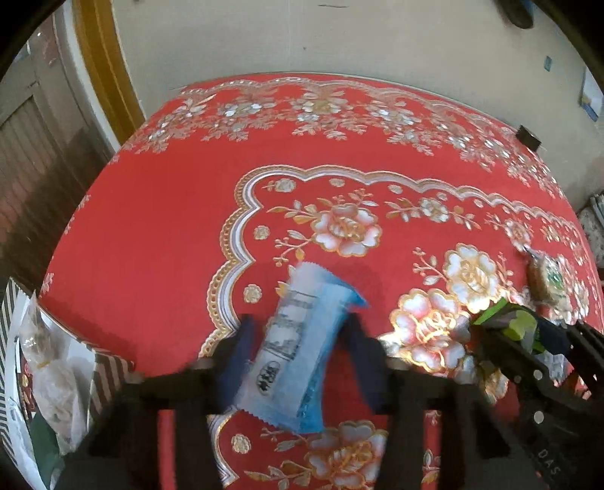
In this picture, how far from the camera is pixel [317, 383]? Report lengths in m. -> 0.088m
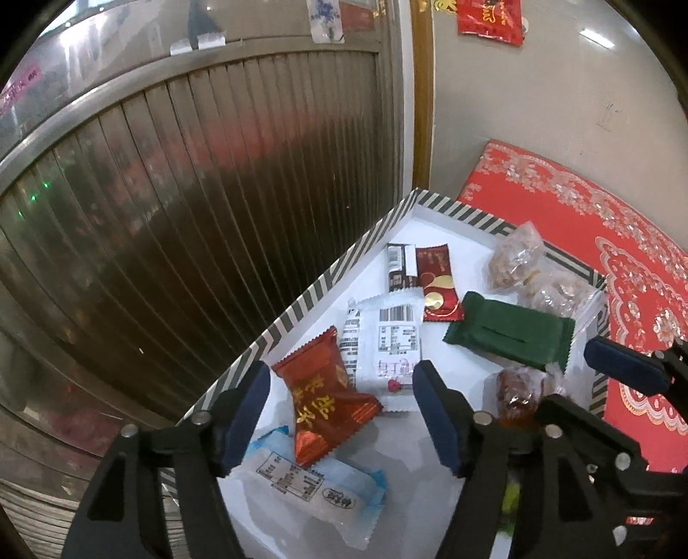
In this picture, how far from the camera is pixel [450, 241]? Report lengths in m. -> 0.245m
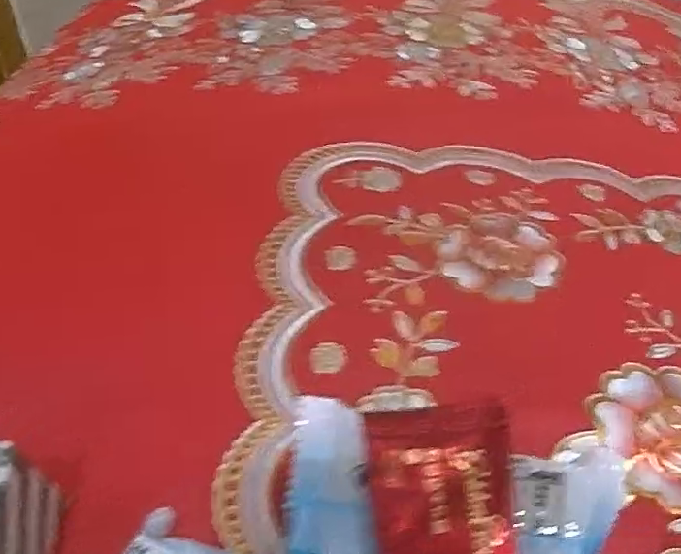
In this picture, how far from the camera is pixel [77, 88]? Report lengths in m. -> 0.328m
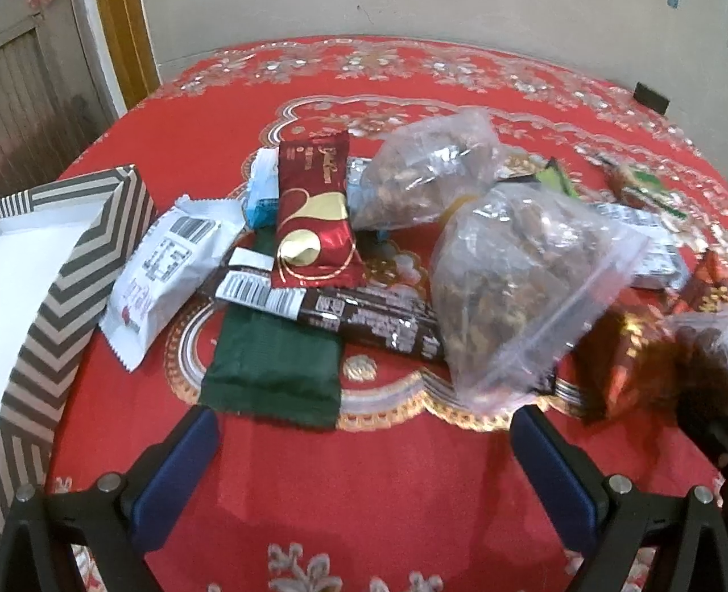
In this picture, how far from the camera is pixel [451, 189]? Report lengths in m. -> 0.126m
